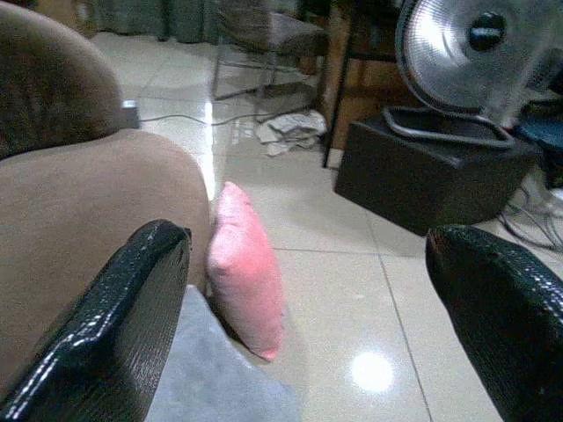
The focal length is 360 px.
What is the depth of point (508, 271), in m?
0.071
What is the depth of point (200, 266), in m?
0.638
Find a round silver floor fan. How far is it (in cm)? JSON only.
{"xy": [466, 52], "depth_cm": 99.6}
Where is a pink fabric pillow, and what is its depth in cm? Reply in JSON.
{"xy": [243, 268], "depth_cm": 65.8}
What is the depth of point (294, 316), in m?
0.936
